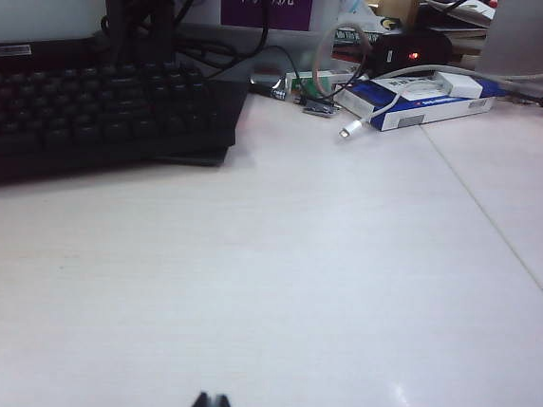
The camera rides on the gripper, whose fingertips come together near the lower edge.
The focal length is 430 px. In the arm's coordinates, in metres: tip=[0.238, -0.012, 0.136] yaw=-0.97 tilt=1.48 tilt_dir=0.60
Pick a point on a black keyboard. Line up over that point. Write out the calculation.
Black keyboard: at (39, 122)
Spot straight below the gripper: below the picture
Gap right in the picture: about -0.176 m
Gap up in the picture: about 0.295 m
Picture right, in the arm's axes = (cos(yaw), sin(yaw)) = (cos(-0.97), sin(-0.97)) = (0.565, -0.825)
Picture up, in the arm's axes = (-sin(yaw), cos(yaw)) = (0.825, 0.565)
Move = gap right * picture right + gap up * picture up = -0.176 * (0.565, -0.825) + 0.295 * (0.825, 0.565) = (0.144, 0.312) m
Target = tip + move = (0.238, -0.012) + (0.144, 0.312) = (0.382, 0.300) m
Length of the move = sqrt(0.144^2 + 0.312^2) = 0.344 m
Lined up already (within 0.02 m)? 0.344 >= 0.02, so no
